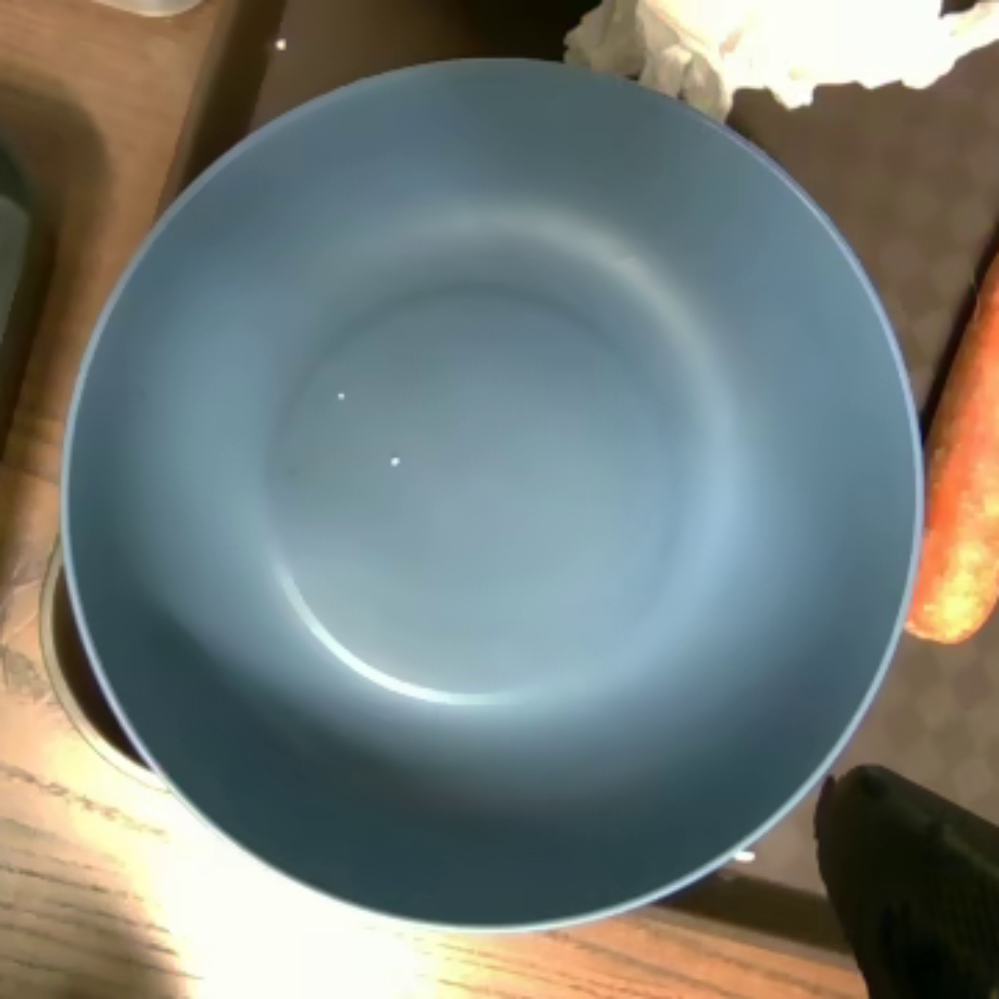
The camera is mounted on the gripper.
To line the carrot up horizontally with the white tissue in the image, which way should it not slide, right or left?
A. right
B. left
Answer: A.
Suppose the camera faces due south. Is the carrot on the east or west side of the white tissue?
A. west
B. east
Answer: A.
Cropping slivers off the image's lower edge, which object is lost sooner, the carrot or the white tissue?
A. the carrot
B. the white tissue
Answer: A.
